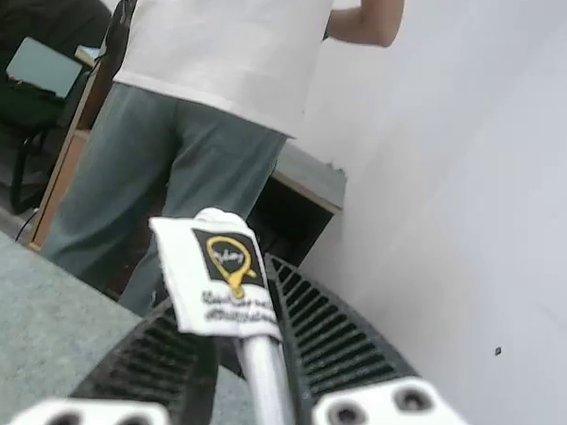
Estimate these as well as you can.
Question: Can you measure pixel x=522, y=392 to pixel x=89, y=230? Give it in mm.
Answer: 921 millimeters

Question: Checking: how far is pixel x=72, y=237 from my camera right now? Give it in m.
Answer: 0.954 meters

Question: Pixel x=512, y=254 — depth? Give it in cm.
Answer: 102.0 centimeters

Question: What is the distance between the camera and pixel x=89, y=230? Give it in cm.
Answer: 95.2 centimeters

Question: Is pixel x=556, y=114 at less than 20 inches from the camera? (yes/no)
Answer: No

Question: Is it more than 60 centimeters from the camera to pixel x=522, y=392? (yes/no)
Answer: Yes

